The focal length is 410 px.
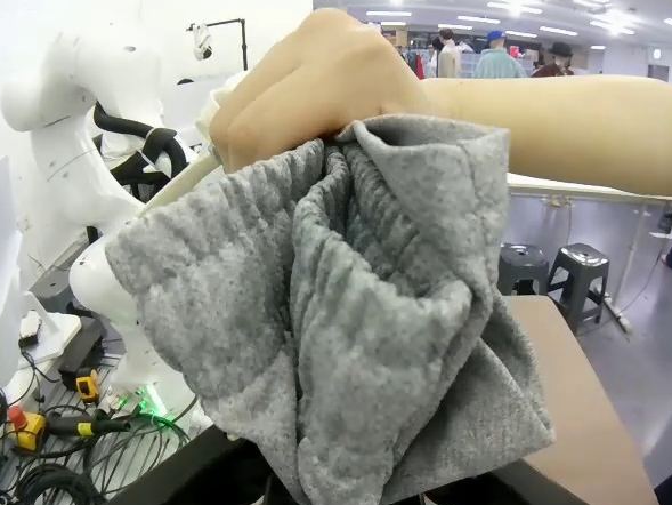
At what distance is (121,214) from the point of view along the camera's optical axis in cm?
65.4

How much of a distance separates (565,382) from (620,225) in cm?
359.3

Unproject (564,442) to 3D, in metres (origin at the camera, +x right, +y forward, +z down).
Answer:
(0.340, 0.507, 0.284)

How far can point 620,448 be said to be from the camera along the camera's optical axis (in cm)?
47.3

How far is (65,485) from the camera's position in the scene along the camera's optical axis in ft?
1.82

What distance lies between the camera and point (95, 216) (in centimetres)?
63.7

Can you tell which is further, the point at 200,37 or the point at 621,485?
the point at 200,37

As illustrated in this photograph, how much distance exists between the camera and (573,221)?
3.45 metres

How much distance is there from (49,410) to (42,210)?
246.1 cm

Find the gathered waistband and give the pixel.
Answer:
[347,314]

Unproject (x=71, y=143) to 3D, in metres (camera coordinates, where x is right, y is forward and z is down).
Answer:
(-0.445, 0.579, -0.183)

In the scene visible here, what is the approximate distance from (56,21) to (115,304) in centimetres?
276.2

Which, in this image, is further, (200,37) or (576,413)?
(200,37)

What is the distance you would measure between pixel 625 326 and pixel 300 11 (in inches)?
143.05

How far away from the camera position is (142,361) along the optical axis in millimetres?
708

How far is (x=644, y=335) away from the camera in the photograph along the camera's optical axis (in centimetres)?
193.4

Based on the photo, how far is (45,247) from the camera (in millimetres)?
2529

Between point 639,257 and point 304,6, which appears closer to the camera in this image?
point 639,257
